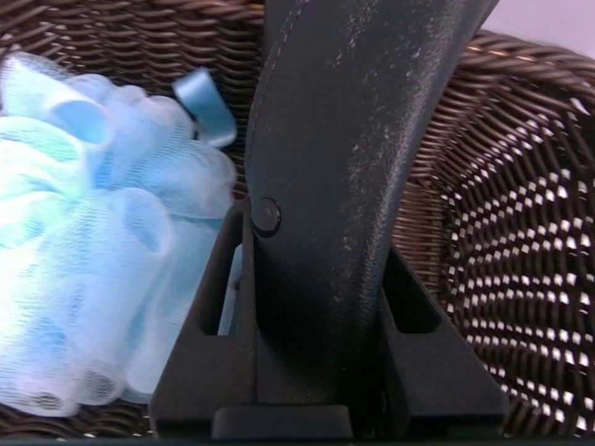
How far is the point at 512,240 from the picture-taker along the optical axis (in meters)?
0.21

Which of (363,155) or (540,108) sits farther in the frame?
(540,108)

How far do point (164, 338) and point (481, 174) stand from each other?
0.612 ft

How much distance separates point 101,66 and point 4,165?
0.375ft

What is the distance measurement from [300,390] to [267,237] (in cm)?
3.7

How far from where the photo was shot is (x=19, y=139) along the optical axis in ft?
0.38

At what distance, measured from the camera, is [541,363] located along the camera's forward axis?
17.7cm

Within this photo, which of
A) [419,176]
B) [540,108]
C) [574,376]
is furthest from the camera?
[419,176]

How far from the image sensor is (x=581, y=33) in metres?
0.17

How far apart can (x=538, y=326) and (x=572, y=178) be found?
0.07 meters

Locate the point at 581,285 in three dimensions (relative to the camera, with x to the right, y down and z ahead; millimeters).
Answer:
(114, 25, 169)

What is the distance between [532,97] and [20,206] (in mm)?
208

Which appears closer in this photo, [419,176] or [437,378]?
[437,378]

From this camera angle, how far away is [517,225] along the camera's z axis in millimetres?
207

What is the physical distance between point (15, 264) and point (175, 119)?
73 millimetres

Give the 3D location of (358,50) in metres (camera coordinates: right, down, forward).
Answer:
(0.011, -0.030, 0.071)

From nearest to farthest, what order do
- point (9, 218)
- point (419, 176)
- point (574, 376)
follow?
1. point (9, 218)
2. point (574, 376)
3. point (419, 176)

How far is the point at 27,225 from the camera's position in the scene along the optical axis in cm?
11.4

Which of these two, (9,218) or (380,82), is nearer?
(380,82)

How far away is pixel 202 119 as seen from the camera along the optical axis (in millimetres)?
201

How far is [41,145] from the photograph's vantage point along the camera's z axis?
117 millimetres

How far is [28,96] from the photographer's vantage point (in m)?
0.12

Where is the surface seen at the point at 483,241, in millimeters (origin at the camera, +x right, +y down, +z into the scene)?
(101, 10, 225)
